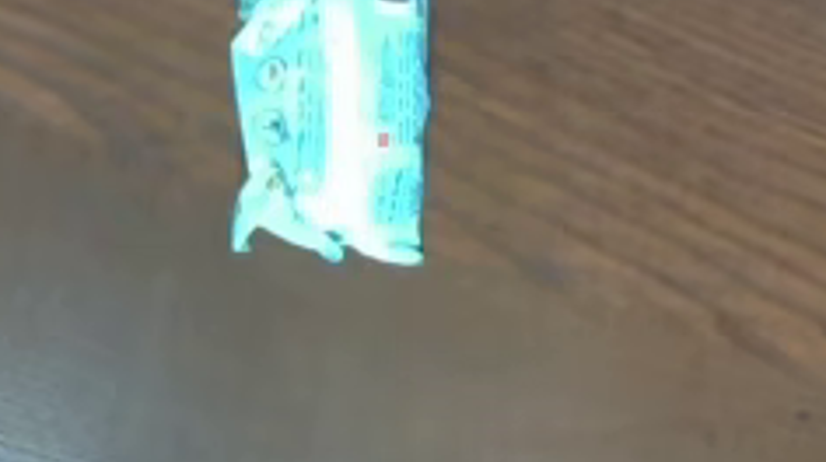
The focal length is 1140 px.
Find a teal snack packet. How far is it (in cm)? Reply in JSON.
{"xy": [334, 1], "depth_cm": 38.4}
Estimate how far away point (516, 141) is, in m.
0.43
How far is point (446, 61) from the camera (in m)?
0.43
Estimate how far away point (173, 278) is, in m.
0.42
